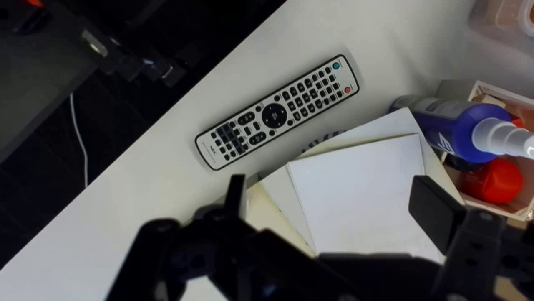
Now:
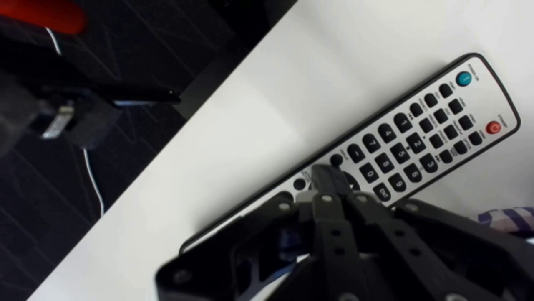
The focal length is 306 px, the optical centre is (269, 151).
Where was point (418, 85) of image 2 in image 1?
[316, 66]
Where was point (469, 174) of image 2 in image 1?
[338, 112]
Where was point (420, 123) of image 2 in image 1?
[316, 84]
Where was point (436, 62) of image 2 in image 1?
[325, 56]
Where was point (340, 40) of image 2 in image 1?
[282, 40]
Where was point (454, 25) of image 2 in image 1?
[334, 40]
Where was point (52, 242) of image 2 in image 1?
[34, 186]
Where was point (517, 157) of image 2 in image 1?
[360, 105]
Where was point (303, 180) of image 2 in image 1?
[260, 107]
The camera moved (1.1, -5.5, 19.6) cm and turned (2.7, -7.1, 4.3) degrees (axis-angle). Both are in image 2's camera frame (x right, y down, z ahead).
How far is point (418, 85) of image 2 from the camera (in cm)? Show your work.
Same point in image 1: (316, 66)
Lens distortion: small
Corrected for the turn = (316, 66) rotated by (-2.7, 7.1, -4.3) degrees = (349, 75)
Parallax in x = 349 - 418 = -69 px
Pixels from centre = 349 - 269 = 80 px
Depth = (focal length * move right - pixels from centre * move ahead) / parallax = (306 * 1.1 - 80 * 19.6) / (-69) = (336.6 - 1568) / (-69) = -1231.4 / (-69) = 17.8 cm
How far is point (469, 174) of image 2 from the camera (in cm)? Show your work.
Same point in image 1: (338, 112)
Lens distortion: small
Corrected for the turn = (338, 112) rotated by (-2.7, 7.1, -4.3) degrees = (376, 119)
Parallax in x = 376 - 469 = -93 px
Pixels from centre = 376 - 269 = 107 px
Depth = (focal length * move right - pixels from centre * move ahead) / parallax = (306 * 1.1 - 107 * 19.6) / (-93) = (336.6 - 2097.2) / (-93) = -1760.6 / (-93) = 18.9 cm
